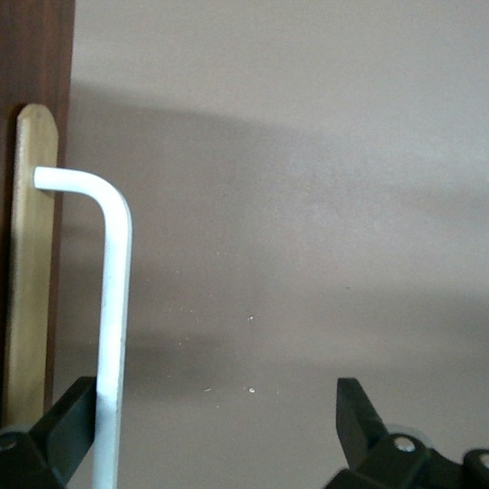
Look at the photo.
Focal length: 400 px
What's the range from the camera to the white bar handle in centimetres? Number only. 13.3
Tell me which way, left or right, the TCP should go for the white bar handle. left
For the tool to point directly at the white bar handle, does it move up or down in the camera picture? up
